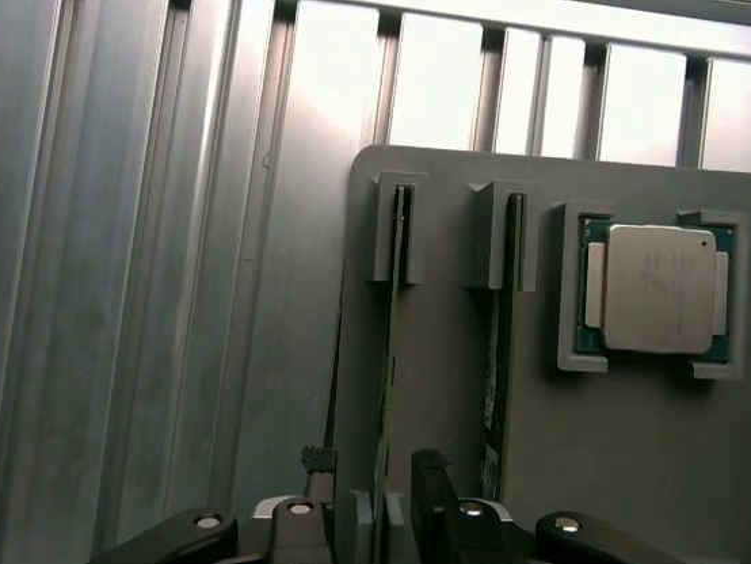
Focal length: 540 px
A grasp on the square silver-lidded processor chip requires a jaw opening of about 1.5 inches.
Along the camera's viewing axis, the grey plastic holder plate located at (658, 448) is 7.5 inches out.
